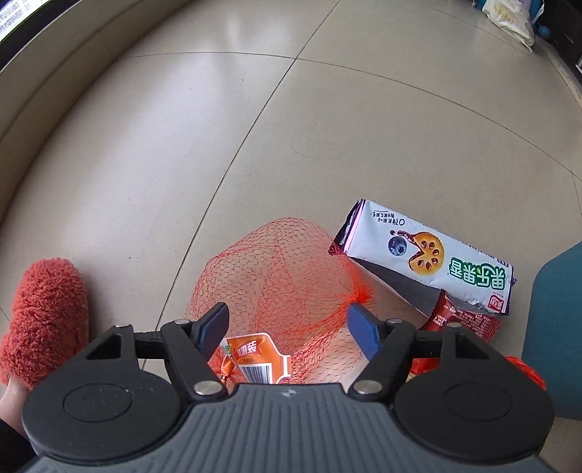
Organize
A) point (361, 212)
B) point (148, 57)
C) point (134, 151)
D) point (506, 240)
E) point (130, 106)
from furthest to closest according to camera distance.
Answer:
point (148, 57)
point (130, 106)
point (134, 151)
point (506, 240)
point (361, 212)

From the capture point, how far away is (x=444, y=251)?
0.21 meters

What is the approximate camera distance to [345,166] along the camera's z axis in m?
0.30

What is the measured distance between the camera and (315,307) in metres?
0.25

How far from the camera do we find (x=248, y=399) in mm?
56

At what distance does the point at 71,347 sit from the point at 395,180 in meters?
0.41

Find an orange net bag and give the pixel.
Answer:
[280, 276]

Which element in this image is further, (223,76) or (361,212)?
(223,76)

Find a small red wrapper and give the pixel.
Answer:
[465,320]

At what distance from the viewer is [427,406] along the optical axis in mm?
48

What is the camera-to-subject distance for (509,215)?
0.28m

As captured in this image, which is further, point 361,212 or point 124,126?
point 124,126

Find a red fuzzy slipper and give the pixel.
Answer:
[47, 312]

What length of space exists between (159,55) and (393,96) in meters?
0.48

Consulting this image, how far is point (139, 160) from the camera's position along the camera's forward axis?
32.7 centimetres

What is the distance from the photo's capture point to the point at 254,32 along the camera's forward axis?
1.415 ft

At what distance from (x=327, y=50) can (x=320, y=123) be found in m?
0.20

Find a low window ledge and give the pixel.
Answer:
(43, 84)

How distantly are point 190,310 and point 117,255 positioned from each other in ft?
0.41

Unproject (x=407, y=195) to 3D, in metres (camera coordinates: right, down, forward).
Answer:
(0.136, -0.053, 0.289)

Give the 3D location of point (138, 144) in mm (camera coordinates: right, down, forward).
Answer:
(-225, -144, 338)
